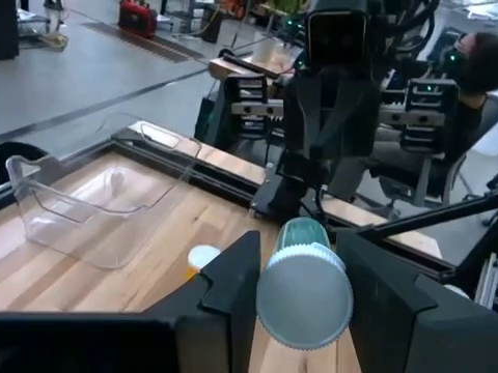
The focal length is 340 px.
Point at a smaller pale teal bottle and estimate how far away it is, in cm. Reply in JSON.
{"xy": [303, 291], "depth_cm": 8.6}
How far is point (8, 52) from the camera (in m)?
2.88
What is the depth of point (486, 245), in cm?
58.0
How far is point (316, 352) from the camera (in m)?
0.43
